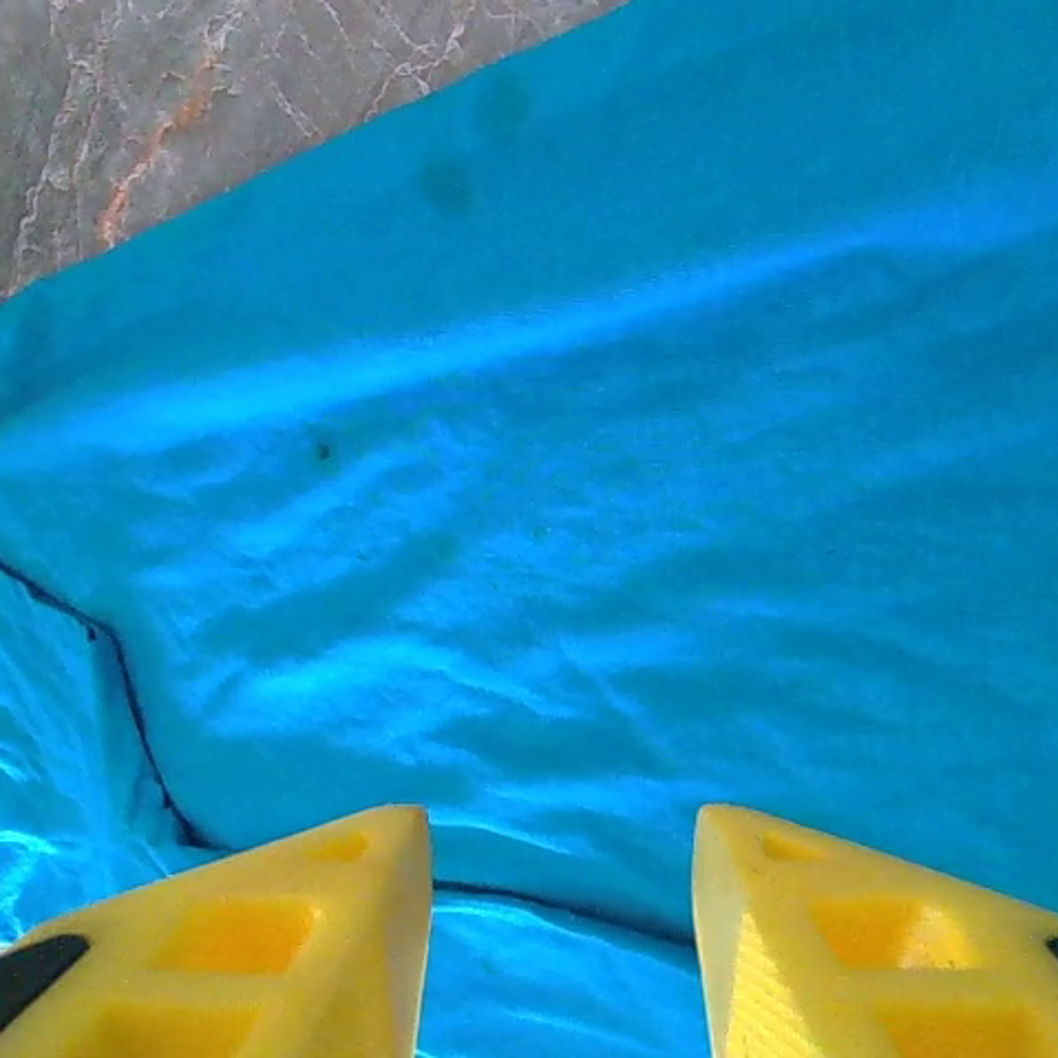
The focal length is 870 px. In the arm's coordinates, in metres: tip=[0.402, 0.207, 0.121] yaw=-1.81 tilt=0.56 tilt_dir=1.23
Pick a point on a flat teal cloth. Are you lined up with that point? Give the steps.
Flat teal cloth: at (619, 440)
Where the gripper would land: (825, 539)
Offset right in the image ~ -0.043 m
Offset up in the image ~ 0.013 m
Image right, in the arm's axes = (cos(yaw), sin(yaw)) = (cos(-1.81), sin(-1.81)) = (-0.237, -0.972)
Image up, in the arm's axes = (-sin(yaw), cos(yaw)) = (0.972, -0.237)
Move = offset right * image right + offset up * image up = -0.043 * (-0.237, -0.972) + 0.013 * (0.972, -0.237) = (0.023, 0.039) m
Goal = tip + move = (0.402, 0.207) + (0.023, 0.039) = (0.425, 0.246) m
Distance to move = sqrt(0.023**2 + 0.039**2) = 0.045 m
Lined up (within 0.02 m)? 0.045 >= 0.02, so no
